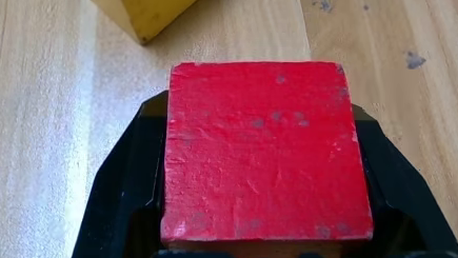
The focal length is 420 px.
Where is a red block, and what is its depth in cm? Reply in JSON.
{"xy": [261, 151], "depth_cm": 8.7}
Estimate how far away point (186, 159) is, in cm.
8.7
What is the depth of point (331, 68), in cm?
9.7
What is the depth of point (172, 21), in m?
0.165
